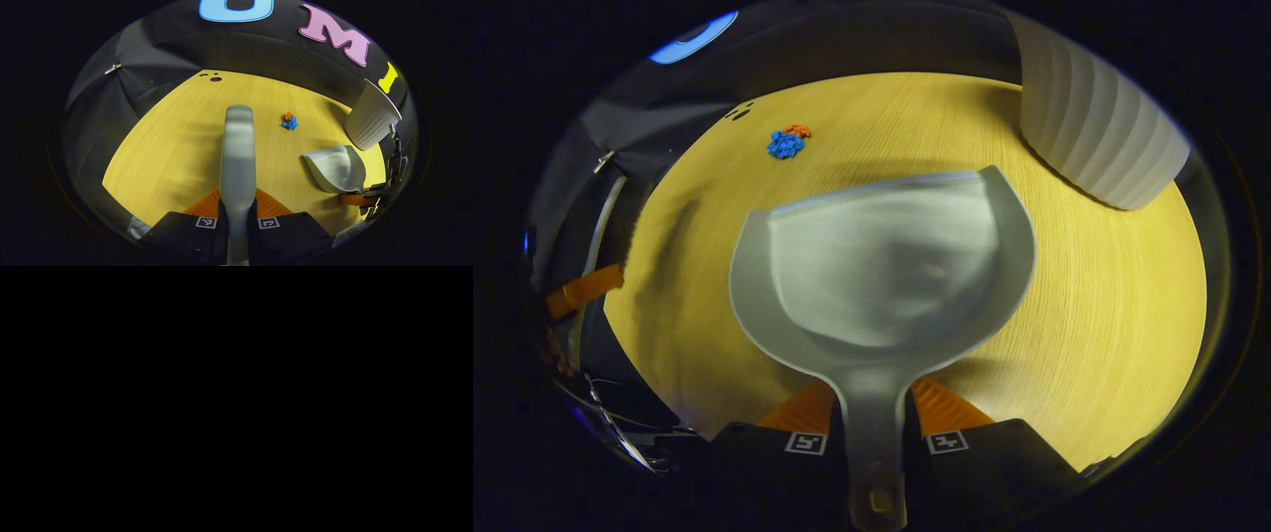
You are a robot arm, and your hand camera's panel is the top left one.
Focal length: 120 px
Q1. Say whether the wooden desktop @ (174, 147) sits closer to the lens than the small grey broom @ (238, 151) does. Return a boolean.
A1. False

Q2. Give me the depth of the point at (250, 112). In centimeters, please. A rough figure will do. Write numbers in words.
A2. Sixteen centimetres

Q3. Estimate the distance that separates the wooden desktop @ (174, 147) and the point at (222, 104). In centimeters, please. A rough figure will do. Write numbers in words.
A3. Twenty-two centimetres

